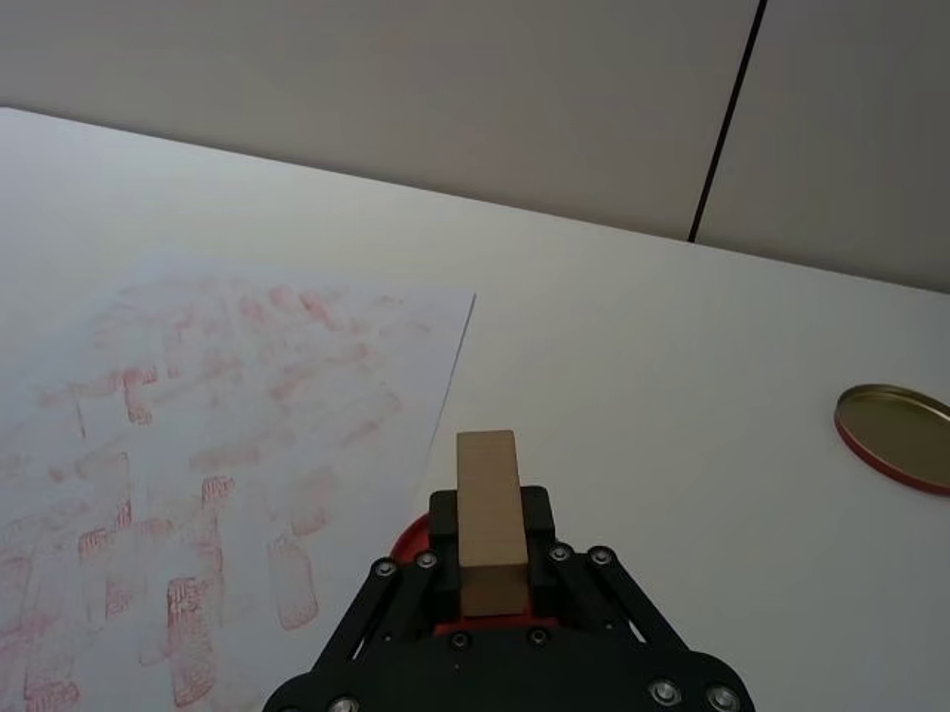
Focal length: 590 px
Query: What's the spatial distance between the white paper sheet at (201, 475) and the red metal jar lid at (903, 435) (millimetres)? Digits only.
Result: 316
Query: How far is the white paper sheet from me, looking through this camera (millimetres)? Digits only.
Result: 240
